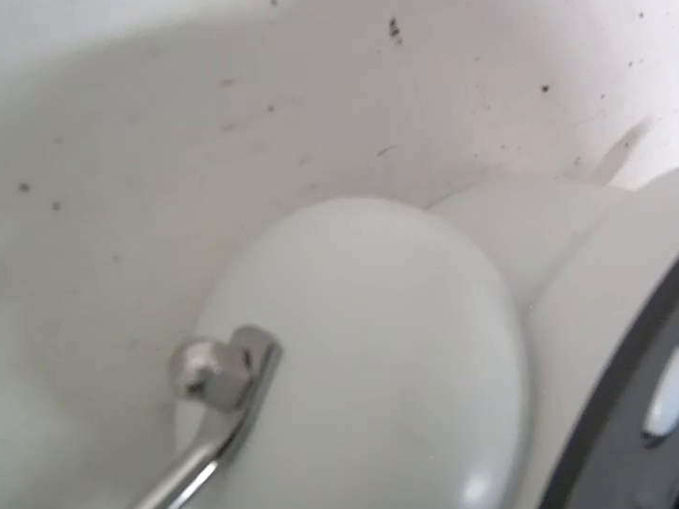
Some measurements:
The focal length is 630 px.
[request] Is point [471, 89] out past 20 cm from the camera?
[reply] no
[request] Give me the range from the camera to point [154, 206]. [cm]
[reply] roughly 8.6 cm
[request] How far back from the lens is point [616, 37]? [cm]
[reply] roughly 14.0 cm
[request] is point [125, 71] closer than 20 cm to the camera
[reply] yes
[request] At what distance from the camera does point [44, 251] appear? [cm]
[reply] roughly 8.0 cm
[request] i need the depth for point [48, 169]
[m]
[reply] roughly 0.078 m
